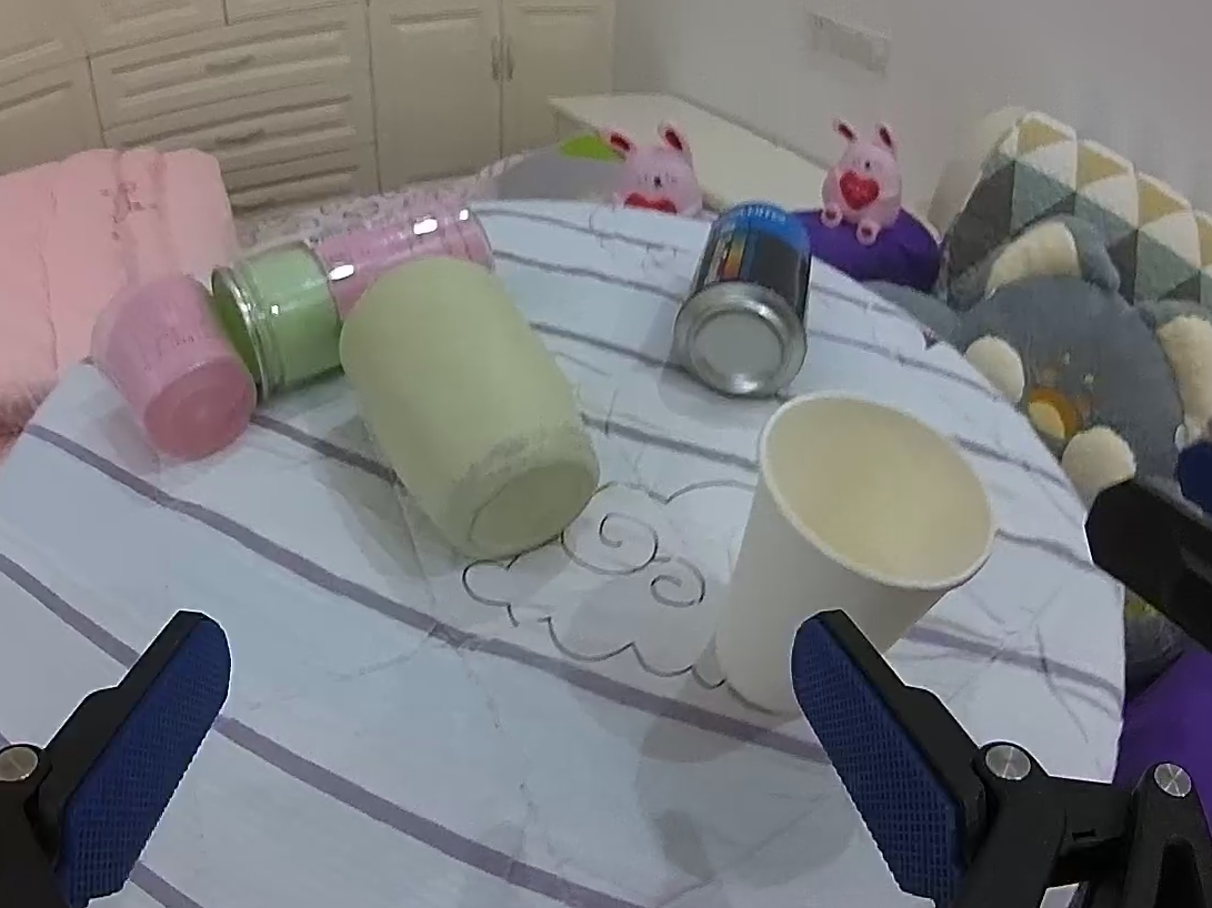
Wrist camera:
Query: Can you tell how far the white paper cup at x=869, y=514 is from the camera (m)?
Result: 0.20 m.
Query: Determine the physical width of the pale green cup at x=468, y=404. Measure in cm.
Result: 7 cm.
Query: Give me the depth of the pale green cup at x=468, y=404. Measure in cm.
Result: 23 cm.
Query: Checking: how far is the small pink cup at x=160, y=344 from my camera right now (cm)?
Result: 26 cm.
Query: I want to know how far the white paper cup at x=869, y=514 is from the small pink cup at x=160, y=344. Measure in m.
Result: 0.28 m.
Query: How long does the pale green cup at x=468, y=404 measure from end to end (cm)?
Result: 12 cm.
